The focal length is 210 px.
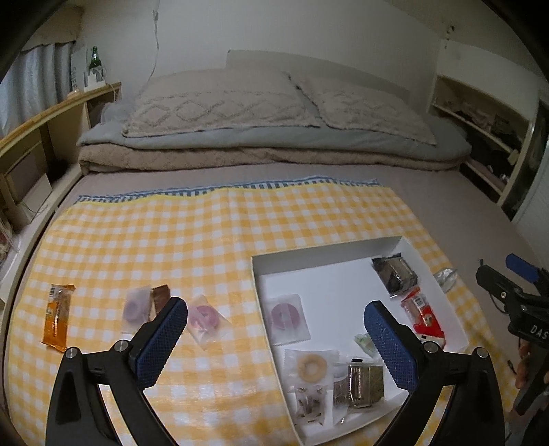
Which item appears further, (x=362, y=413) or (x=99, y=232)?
(x=99, y=232)

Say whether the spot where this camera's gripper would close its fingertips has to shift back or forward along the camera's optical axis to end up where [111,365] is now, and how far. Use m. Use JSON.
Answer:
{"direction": "back", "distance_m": 0.082}

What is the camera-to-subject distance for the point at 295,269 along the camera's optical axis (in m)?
0.358

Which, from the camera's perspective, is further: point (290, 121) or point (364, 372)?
point (290, 121)

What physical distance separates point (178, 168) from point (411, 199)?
0.755 metres

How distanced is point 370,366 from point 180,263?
33.2cm

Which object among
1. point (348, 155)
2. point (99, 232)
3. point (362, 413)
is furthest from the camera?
point (348, 155)

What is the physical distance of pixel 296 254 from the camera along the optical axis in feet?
1.115

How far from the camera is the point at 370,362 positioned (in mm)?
248

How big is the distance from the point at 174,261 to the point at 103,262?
15.1 cm

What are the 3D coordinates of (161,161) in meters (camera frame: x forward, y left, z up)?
(0.580, 0.348, 0.242)

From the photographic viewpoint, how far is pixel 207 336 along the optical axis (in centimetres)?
26.6

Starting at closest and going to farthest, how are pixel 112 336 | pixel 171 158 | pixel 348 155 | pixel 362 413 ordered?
pixel 362 413
pixel 112 336
pixel 171 158
pixel 348 155

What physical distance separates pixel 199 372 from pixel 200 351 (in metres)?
0.031

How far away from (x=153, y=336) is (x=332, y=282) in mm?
313

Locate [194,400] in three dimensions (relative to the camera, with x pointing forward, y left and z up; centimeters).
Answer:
(19.8, 9.7, -19.8)

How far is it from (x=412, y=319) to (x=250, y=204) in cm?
39.3

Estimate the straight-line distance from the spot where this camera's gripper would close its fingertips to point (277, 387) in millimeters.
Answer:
176

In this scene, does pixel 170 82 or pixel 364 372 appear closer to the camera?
pixel 364 372

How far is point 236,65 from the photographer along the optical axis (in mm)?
767

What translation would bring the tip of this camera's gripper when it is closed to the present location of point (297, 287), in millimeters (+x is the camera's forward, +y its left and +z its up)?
(203, -37, -41)

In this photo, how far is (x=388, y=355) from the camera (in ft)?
0.239

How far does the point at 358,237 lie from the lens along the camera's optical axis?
0.430 metres

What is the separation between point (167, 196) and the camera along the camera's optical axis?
1.516 feet

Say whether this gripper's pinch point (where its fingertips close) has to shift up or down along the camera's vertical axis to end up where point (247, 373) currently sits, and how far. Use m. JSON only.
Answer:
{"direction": "down", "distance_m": 0.134}

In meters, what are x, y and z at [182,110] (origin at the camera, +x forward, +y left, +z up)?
(0.587, 0.304, 0.431)

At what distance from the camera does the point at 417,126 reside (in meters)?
0.779
